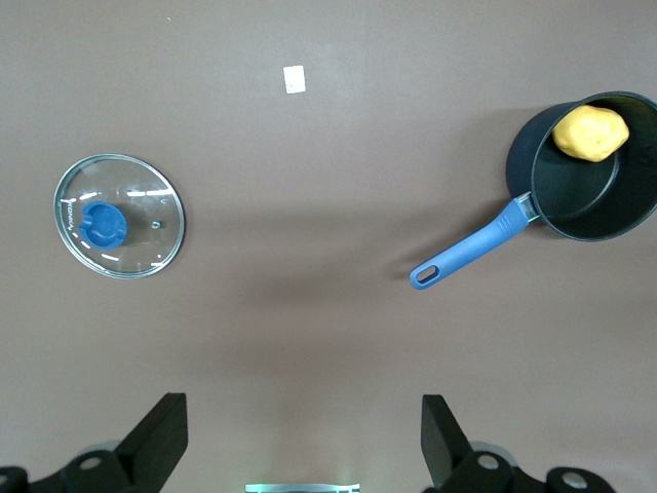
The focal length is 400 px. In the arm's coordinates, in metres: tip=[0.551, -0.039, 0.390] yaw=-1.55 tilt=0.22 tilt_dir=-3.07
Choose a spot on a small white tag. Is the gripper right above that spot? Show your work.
Small white tag: pixel (295, 79)
Spot straight below the gripper: (319, 207)
Offset right in the image ≈ -0.026 m
Offset up in the image ≈ 0.162 m
Image right, in the arm's axes = (cos(yaw), sin(yaw)) = (cos(-1.55), sin(-1.55)) = (0.021, -1.000)
Image up, in the arm's axes = (-sin(yaw), cos(yaw)) = (1.000, 0.021)
Move = offset right × image right + offset up × image up = -0.026 × (0.021, -1.000) + 0.162 × (1.000, 0.021) = (0.161, 0.029) m
Goal = tip + move = (0.551, -0.039) + (0.161, 0.029) = (0.712, -0.010) m
Length of the move = √(0.161² + 0.029²) = 0.164 m
Lined up (within 0.02 m)? 0.164 ≥ 0.02, so no
